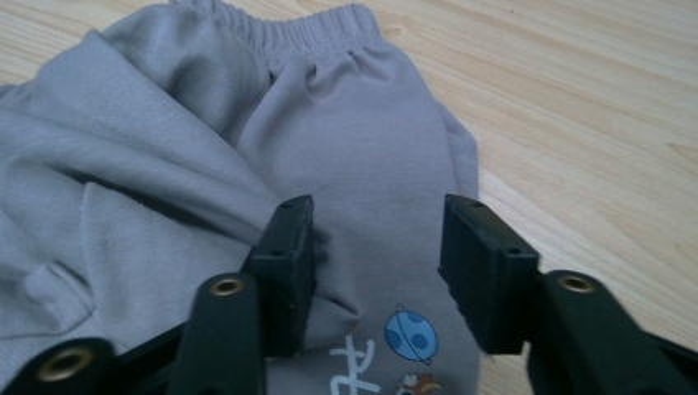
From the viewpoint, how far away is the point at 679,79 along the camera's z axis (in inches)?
8.04

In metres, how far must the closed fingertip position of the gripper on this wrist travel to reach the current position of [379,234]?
0.046

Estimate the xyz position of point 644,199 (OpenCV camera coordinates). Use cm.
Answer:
(14.4, 0.1, 17.2)

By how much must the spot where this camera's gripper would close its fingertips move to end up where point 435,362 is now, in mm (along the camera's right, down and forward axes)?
(22, 52, 13)

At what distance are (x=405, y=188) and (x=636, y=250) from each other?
10.9 centimetres

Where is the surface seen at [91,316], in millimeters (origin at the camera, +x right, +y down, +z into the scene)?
(-90, 42, 125)

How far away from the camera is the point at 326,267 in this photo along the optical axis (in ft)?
0.457

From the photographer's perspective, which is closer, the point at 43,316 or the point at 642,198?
the point at 43,316

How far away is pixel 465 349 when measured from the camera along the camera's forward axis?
128 millimetres

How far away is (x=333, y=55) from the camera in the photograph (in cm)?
19.8

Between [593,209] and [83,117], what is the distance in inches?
9.33

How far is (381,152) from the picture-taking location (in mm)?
171

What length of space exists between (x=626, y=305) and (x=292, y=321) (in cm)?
15.4

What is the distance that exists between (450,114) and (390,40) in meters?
0.060

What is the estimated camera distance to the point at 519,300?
0.233 feet

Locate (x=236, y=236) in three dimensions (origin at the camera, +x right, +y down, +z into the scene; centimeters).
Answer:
(-4.7, 1.6, 14.9)

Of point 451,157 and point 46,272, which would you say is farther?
point 451,157

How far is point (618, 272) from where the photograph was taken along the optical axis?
15.8 cm

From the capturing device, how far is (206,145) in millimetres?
154

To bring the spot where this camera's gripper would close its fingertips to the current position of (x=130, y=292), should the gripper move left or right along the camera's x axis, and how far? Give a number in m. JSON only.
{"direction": "left", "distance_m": 0.078}

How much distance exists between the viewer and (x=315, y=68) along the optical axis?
7.67 inches

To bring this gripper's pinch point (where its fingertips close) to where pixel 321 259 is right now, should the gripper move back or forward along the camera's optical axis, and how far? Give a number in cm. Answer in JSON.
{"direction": "forward", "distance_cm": 3.0}

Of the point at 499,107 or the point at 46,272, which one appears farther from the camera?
the point at 499,107

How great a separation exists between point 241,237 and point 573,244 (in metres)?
0.148

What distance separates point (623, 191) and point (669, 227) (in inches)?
0.97
